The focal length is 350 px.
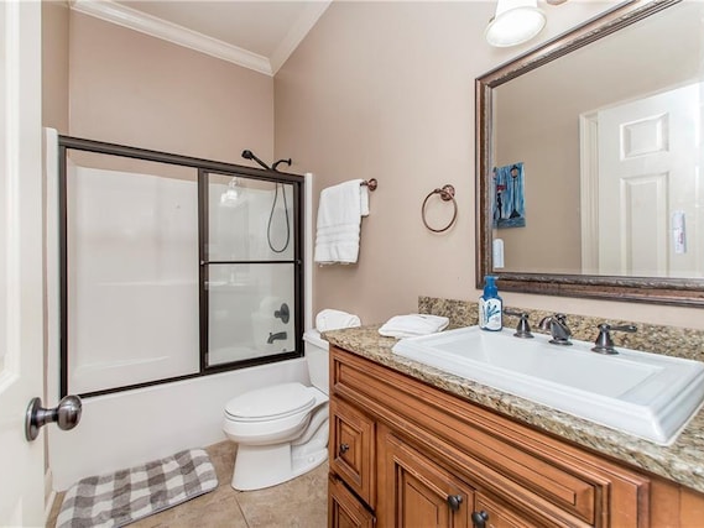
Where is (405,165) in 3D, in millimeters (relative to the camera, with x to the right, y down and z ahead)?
(245, -462, 1634)

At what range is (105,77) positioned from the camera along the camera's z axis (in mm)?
2303

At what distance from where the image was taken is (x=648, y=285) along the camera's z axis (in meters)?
0.94

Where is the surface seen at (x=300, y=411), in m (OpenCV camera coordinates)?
(-0.26, 0.73, 1.71)

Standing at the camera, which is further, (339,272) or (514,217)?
(339,272)

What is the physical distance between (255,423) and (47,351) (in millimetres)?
1047

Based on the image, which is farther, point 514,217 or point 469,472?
point 514,217

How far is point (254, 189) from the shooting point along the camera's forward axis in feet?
8.00

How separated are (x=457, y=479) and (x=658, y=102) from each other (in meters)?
1.09

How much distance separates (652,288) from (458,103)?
3.02 feet

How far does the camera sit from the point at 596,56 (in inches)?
41.6

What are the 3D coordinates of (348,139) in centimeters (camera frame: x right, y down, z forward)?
(-3, -73, 203)

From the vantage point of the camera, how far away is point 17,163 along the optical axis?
52 cm

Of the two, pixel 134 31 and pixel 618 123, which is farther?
pixel 134 31

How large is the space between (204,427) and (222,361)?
385 mm

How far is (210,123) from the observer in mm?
2729

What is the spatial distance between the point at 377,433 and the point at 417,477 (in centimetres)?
17

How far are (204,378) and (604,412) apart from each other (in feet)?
6.62

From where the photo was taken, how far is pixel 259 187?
2435 millimetres

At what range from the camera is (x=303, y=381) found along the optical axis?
2.39 m

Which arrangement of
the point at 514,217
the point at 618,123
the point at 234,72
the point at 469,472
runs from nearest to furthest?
the point at 469,472 → the point at 618,123 → the point at 514,217 → the point at 234,72

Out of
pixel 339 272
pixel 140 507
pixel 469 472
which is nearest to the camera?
pixel 469 472

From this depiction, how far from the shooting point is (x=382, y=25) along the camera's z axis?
1.76 meters
